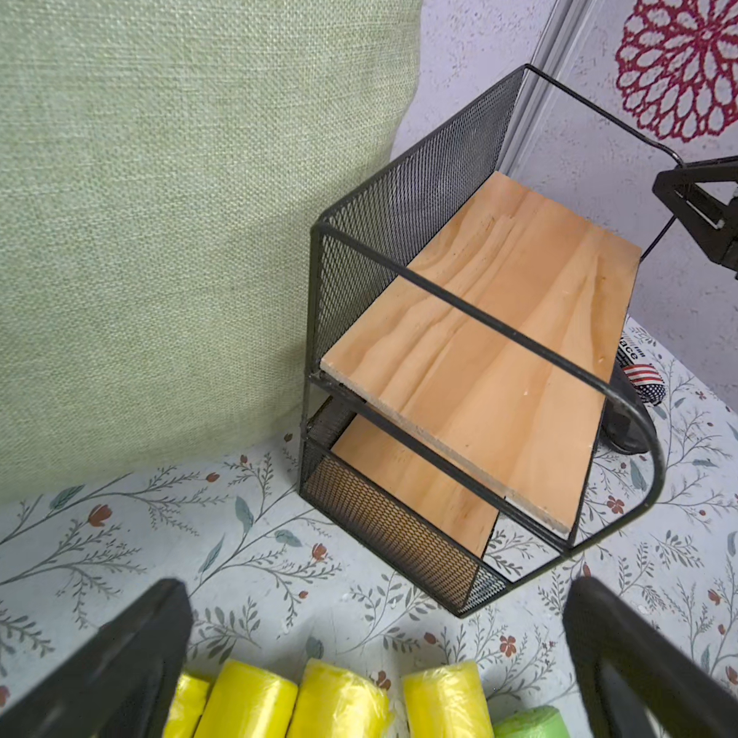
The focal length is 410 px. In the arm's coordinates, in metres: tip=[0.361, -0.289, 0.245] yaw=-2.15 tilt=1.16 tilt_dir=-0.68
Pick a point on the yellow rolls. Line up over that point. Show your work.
Yellow rolls: pixel (337, 700)
Where the gripper would land: (310, 673)
Gap right in the picture ≈ 0.017 m
Gap up in the picture ≈ -0.012 m
Picture right, in the arm's axes = (cos(yaw), sin(yaw)) = (cos(-2.15), sin(-2.15)) = (-0.547, -0.837)
Picture up, in the arm's axes = (-sin(yaw), cos(yaw)) = (0.837, -0.547)
Move = gap right × picture right + gap up × picture up = 0.017 × (-0.547, -0.837) + (-0.012) × (0.837, -0.547) = (-0.019, -0.008) m
Target = tip + move = (0.361, -0.289) + (-0.019, -0.008) = (0.342, -0.297) m
Distance to move = √((-0.019)² + (-0.008)²) = 0.021 m
Lined up to begin with (within 0.02 m)? 0.021 ≥ 0.02, so no
